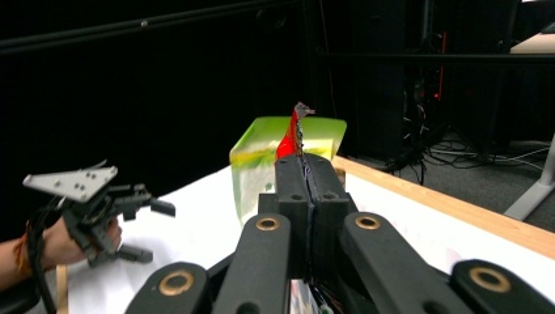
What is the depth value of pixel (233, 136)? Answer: 1.423 m
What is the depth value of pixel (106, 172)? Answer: 0.386 m
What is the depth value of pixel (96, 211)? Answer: 0.385 m
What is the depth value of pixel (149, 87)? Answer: 1.125 m
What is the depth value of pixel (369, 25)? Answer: 1.480 m
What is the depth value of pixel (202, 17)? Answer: 1.142 m
